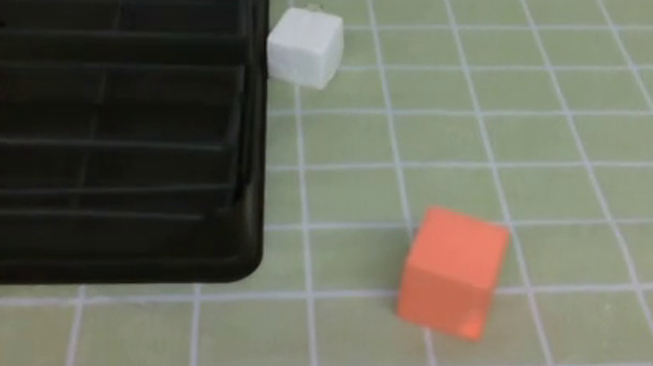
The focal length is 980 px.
Give the depth of the rack relative to the camera.
(A) 908 mm
(B) 2922 mm
(C) 506 mm
(D) 1629 mm
C
Check whether the width of the orange block is under 50 mm.
(A) No
(B) Yes
B
The orange block is how far from the camera?
(A) 204 mm
(B) 839 mm
(C) 413 mm
C
How wide should I open the fingers to get around the white cube @ (305, 42)?
(A) 30 mm
(B) 44 mm
(C) 21 mm
(D) 64 mm
B
